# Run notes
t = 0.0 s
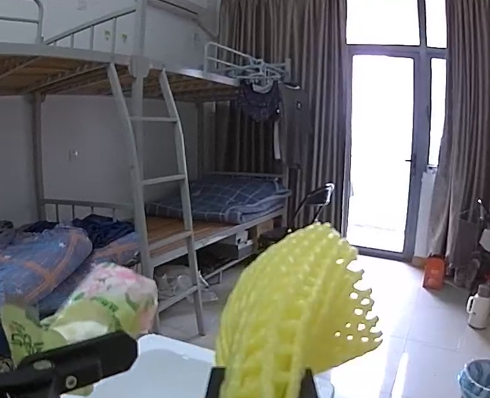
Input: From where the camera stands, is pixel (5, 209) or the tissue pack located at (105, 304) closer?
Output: tissue pack located at (105, 304)
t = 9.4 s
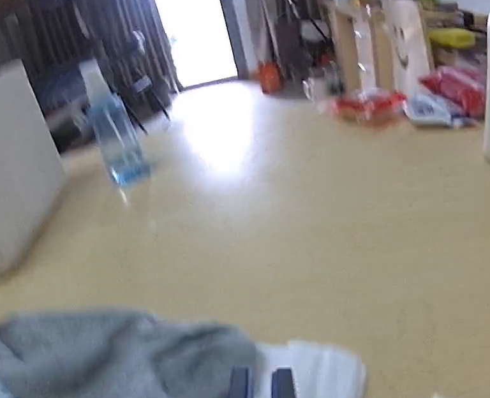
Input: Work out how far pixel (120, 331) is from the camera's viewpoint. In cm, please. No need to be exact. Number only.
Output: 19
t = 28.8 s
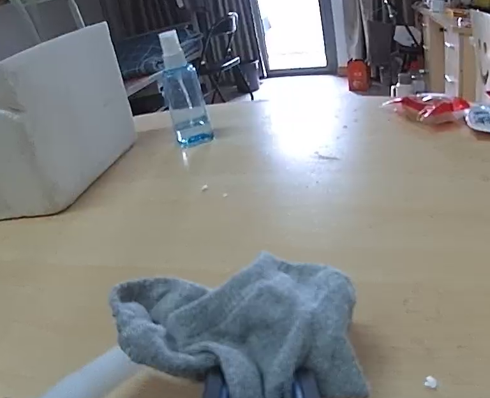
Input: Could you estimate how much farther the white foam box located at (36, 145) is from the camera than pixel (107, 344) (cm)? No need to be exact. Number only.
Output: 12
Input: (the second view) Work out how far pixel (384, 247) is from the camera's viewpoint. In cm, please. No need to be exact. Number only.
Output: 23
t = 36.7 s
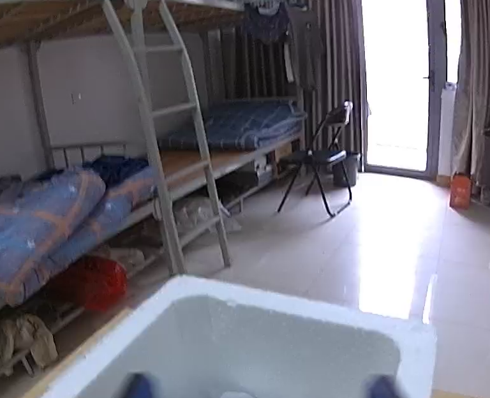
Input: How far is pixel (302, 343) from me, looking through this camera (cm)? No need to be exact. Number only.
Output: 22
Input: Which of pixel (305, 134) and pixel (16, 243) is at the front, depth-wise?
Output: pixel (16, 243)
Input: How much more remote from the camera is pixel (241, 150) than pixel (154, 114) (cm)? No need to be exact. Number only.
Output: 118
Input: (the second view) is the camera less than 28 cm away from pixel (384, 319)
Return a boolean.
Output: true
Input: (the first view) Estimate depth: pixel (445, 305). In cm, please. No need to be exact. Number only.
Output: 248
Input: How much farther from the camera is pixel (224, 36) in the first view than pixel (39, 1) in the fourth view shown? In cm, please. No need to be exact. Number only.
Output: 266
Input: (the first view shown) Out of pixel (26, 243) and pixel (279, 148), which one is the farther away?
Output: pixel (279, 148)
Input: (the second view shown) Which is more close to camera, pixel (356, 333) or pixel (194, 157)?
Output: pixel (356, 333)
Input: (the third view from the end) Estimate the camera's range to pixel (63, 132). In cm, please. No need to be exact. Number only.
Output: 290
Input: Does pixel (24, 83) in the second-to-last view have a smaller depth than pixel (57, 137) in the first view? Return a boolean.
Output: true
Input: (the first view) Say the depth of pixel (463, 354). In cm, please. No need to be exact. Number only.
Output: 181
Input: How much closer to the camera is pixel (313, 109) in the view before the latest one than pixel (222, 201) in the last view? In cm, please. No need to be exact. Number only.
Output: 231
